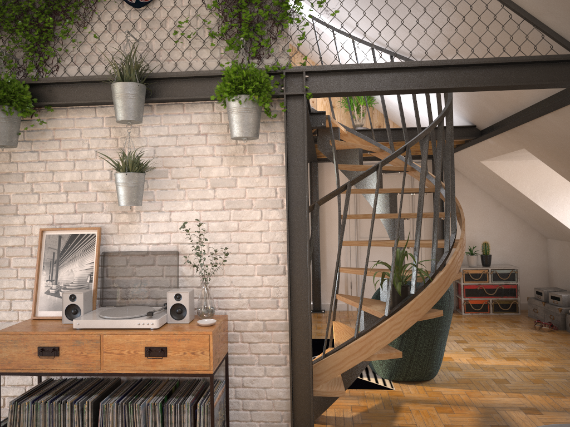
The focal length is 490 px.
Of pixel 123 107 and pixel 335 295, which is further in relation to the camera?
pixel 335 295

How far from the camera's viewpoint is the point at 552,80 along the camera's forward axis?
302cm

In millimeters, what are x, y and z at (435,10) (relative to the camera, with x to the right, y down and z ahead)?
(1161, -1408, 3816)

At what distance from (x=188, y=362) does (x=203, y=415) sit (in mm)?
304

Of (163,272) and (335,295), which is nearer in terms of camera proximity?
(163,272)

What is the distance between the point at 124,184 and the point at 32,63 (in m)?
1.13

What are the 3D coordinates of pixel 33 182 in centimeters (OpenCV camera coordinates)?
(-169, -7, 332)

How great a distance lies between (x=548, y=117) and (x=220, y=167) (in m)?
2.76

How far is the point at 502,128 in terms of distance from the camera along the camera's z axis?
467cm

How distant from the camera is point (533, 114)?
13.1 feet

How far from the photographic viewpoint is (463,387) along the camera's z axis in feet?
14.5

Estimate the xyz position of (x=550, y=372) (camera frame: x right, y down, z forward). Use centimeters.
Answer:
(255, 173, 475)

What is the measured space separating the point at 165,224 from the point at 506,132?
3.57 metres

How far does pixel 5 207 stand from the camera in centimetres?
333

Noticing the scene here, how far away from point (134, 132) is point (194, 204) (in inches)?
24.8

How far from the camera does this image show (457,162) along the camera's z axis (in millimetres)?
7256

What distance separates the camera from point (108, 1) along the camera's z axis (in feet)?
10.8

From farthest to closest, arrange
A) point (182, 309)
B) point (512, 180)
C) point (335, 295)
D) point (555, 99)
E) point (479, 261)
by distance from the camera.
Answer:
point (479, 261) > point (512, 180) > point (335, 295) > point (555, 99) > point (182, 309)

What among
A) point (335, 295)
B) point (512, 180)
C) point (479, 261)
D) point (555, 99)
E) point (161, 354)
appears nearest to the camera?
point (161, 354)

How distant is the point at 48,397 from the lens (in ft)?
9.42

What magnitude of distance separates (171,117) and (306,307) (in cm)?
151

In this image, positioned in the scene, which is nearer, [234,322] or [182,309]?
[182,309]

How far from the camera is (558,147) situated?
4439 millimetres
